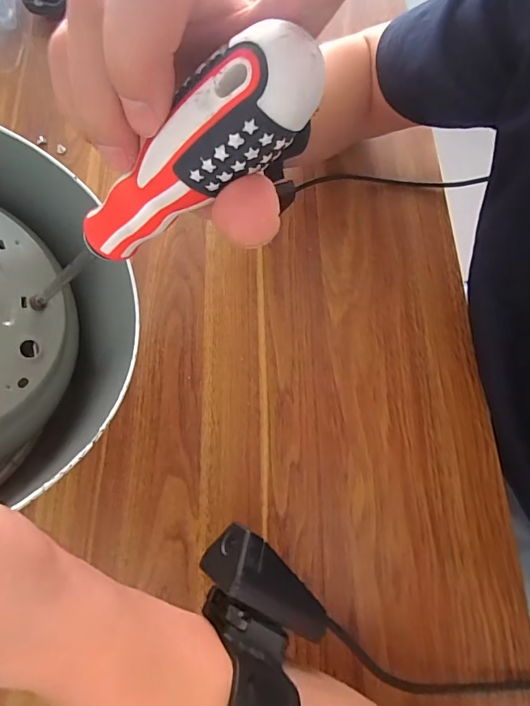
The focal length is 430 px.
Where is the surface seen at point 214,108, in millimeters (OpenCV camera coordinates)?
(-14, -69, 109)

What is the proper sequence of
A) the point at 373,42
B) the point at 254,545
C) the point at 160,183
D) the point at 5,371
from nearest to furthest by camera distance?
1. the point at 160,183
2. the point at 5,371
3. the point at 254,545
4. the point at 373,42

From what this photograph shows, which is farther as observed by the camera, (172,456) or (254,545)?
(172,456)

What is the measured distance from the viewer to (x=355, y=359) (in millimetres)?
365

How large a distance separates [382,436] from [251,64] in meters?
0.303

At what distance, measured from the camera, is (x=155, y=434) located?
0.343 metres

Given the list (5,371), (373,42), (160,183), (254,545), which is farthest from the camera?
(373,42)

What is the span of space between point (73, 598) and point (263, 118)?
0.176 metres

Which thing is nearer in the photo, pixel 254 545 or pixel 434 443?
pixel 254 545

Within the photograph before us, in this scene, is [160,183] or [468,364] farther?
[468,364]

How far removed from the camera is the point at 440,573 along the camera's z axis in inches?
13.45

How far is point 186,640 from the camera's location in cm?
20.6

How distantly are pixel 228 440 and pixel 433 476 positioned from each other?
156 mm

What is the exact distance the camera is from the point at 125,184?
0.484 ft

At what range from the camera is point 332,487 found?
13.68 inches

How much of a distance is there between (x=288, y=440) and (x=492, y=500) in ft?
0.516

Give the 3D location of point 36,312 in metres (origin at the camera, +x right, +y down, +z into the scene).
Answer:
(-0.128, -0.025, 0.227)

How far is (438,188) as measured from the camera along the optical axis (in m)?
0.400

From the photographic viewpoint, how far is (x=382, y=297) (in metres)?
0.377

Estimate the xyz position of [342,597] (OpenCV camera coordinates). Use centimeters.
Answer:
(5.0, 16.3, 33.5)

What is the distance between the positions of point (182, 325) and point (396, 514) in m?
0.216

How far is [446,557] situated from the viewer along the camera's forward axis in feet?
1.131

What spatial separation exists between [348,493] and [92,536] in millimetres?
191
